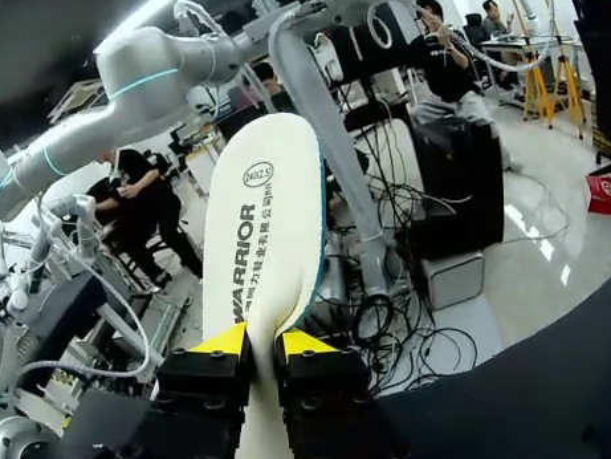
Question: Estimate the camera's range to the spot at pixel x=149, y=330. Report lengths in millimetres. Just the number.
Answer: 1407

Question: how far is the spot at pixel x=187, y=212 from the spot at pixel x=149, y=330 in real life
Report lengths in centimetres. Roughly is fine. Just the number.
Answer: 242

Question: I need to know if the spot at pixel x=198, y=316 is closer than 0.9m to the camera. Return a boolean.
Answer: False

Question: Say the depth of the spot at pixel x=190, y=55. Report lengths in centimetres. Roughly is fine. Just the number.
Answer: 42

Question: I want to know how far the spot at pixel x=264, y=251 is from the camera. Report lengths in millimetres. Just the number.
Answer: 134

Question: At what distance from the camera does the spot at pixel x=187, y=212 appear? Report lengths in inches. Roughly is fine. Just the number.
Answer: 141

